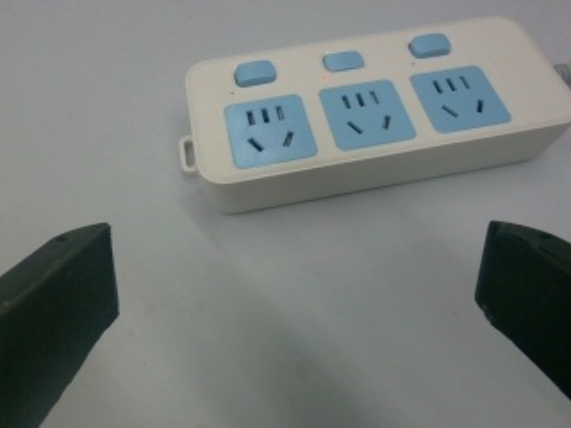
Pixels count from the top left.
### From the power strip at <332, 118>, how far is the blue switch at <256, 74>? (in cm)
4.1 cm.

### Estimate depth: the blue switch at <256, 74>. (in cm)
17.3 cm.

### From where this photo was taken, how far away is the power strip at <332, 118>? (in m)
0.162 m.

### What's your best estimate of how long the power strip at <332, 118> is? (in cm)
17.4 cm.

